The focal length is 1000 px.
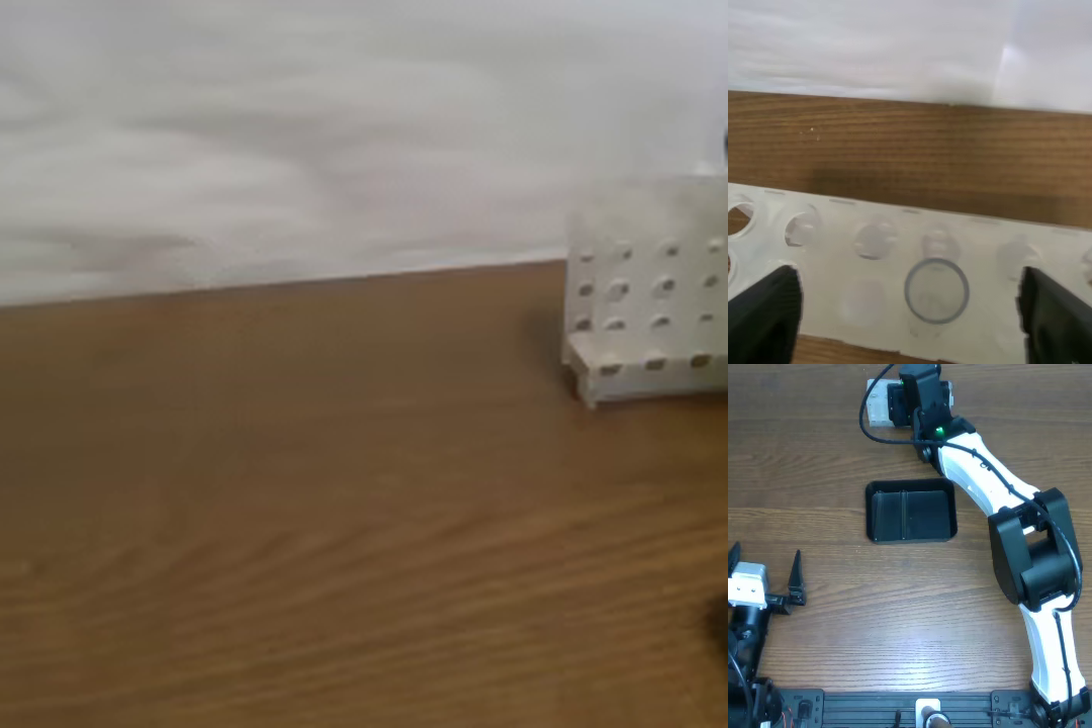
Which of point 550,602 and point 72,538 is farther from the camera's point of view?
point 72,538

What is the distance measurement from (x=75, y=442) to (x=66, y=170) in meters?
0.194

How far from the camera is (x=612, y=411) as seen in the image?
1.603ft

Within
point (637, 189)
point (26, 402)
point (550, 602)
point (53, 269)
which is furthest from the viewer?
point (53, 269)

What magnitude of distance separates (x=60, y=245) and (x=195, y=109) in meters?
0.120

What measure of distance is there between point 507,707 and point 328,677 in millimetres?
62

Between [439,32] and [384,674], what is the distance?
384mm

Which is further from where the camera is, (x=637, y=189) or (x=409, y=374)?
(x=409, y=374)

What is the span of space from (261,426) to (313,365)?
6.3 centimetres

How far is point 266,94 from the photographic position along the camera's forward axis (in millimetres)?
588

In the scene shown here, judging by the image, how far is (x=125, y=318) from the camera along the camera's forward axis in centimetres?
60.3

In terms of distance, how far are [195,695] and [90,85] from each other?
37.6 centimetres

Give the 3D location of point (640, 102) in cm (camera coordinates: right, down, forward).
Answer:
(16.7, -15.7, 61.3)

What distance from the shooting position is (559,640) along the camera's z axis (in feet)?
1.159

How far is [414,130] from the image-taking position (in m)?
0.606

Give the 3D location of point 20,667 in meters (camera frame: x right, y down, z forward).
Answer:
(-0.123, 0.109, 0.351)

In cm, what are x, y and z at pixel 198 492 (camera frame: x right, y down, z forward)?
(-7.4, 5.7, 44.4)

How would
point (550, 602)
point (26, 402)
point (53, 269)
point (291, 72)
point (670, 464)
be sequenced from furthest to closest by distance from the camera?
point (53, 269) > point (291, 72) > point (26, 402) > point (670, 464) > point (550, 602)

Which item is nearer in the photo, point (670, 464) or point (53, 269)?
point (670, 464)

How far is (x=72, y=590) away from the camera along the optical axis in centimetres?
38.7

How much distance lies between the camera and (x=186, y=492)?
1.457ft

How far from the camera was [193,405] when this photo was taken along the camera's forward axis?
0.508 m

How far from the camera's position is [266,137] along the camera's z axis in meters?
0.599
